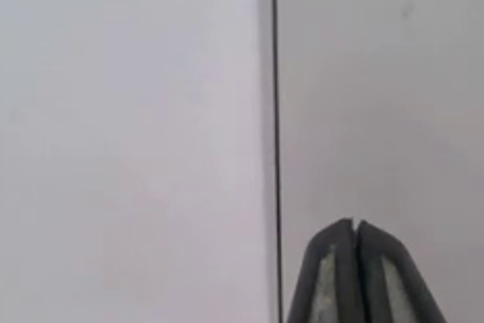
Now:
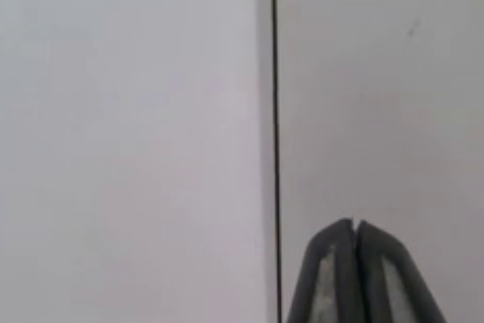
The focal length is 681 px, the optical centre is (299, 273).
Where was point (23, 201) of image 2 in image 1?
[31, 189]
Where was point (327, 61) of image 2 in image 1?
[324, 42]
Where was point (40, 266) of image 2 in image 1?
[47, 252]
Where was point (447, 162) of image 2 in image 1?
[440, 141]
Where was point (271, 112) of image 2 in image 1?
[271, 92]
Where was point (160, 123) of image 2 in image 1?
[164, 111]
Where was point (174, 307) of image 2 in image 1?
[178, 294]
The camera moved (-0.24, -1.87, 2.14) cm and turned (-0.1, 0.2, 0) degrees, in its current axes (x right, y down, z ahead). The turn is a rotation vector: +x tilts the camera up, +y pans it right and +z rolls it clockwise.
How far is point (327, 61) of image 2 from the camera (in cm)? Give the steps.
In image 1: (324, 42)
Lens distortion: small
With the camera's turn undone = (324, 42) rotated by (0.1, -0.2, 0) degrees = (322, 41)
Disparity in y = 41 − 61 = -20 px
Pixels from centre = 41 − 273 = -232 px
Depth = (focal length × move down − pixels from centre × move ahead) / disparity = (681 × (-1.87) − (-232) × 2.14) / (-20) = (-1273.47 − (-496.48)) / (-20) = -776.99 / (-20) = 38.8 cm
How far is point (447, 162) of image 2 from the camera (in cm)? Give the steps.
In image 1: (440, 141)
Lens distortion: small
With the camera's turn undone = (440, 141) rotated by (0.1, -0.2, 0) degrees = (438, 140)
Disparity in y = 140 − 162 = -22 px
Pixels from centre = 140 − 273 = -133 px
Depth = (focal length × move down − pixels from centre × move ahead) / disparity = (681 × (-1.87) − (-133) × 2.14) / (-22) = (-1273.47 − (-284.62)) / (-22) = -988.85 / (-22) = 44.9 cm
